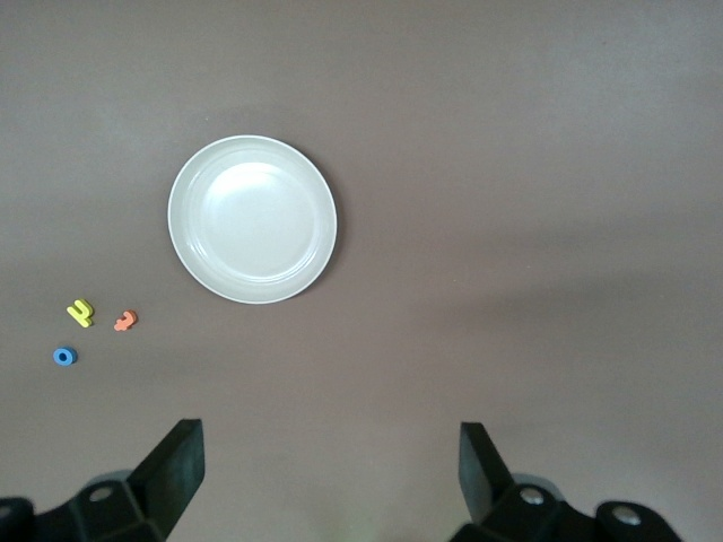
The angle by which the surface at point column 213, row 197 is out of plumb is 84 deg.
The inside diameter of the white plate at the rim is 0.187 m.
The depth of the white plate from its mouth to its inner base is 0.021 m.
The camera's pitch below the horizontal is 76 deg.
